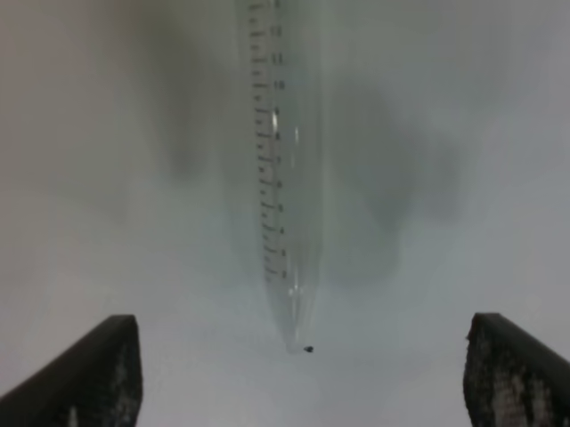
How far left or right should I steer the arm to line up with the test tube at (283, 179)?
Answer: Left by 2 millimeters
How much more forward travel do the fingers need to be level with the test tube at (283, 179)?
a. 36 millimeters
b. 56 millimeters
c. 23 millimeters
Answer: b.
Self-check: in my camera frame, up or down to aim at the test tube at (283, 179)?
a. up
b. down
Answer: a.
